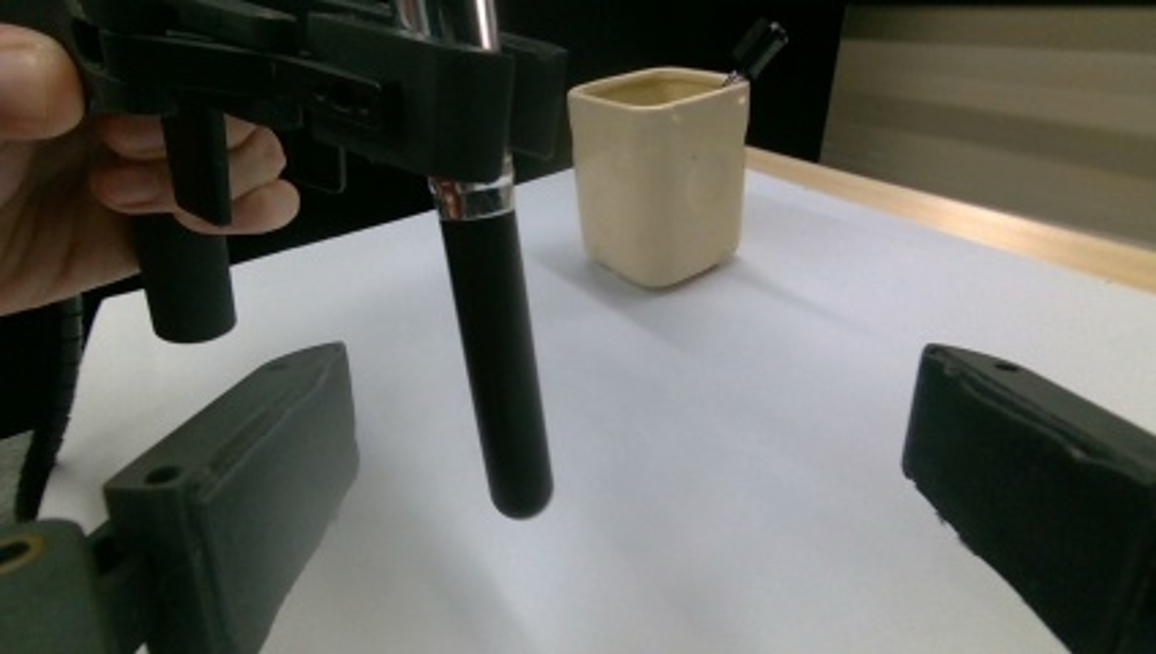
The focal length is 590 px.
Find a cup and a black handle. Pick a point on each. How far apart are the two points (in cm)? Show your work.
Cup: at (661, 115), depth ≈ 29.3 cm
Black handle: at (483, 252), depth ≈ 12.3 cm
Gap across the image ≈ 10.8 cm
Depth gap = 29.3 - 12.3 = 17.0 cm
Total distance = sqrt(gap across the image^2 + depth gap^2) = sqrt(10.8^2 + 17.0^2) = 20.1 cm
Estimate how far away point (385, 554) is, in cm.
21.6
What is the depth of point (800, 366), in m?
0.281
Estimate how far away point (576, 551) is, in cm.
20.8
